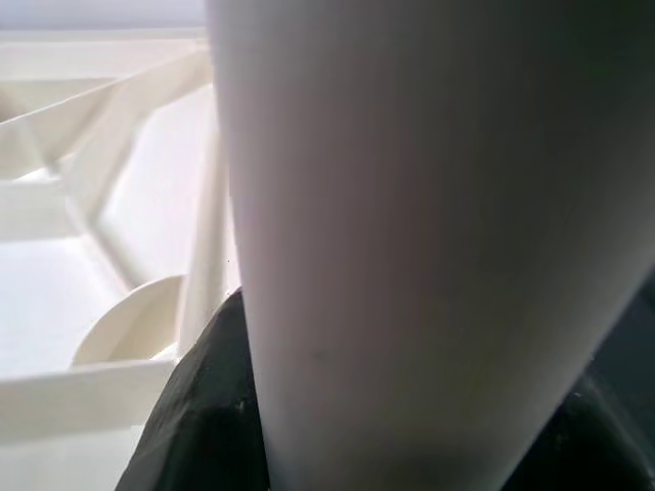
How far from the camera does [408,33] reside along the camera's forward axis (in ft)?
0.124

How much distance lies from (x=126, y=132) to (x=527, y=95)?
0.287m

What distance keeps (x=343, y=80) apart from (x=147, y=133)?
0.881ft

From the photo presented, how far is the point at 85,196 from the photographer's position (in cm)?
21.0

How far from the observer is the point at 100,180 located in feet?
0.738

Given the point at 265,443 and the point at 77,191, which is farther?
the point at 77,191

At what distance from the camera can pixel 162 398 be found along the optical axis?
2.44 inches

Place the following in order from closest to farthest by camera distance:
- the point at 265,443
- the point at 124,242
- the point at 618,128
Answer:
1. the point at 618,128
2. the point at 265,443
3. the point at 124,242

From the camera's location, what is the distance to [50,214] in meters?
0.189

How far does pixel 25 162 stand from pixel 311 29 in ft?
0.850

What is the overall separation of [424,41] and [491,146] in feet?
0.039

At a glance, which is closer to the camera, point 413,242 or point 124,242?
point 413,242

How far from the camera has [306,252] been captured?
51 mm

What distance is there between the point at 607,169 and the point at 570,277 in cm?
1.4

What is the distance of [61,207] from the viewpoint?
7.62 inches

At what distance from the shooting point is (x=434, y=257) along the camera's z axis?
0.046 metres

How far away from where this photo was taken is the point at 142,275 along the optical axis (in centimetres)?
16.9

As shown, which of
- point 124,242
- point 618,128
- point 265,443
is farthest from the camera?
point 124,242

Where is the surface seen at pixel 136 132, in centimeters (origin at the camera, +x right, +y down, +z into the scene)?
(-12.7, -7.0, 27.6)

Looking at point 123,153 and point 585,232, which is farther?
point 123,153

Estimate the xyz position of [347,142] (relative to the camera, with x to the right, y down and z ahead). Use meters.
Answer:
(0.002, -0.010, 0.043)

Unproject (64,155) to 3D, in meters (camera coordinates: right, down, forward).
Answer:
(-0.157, -0.049, 0.247)
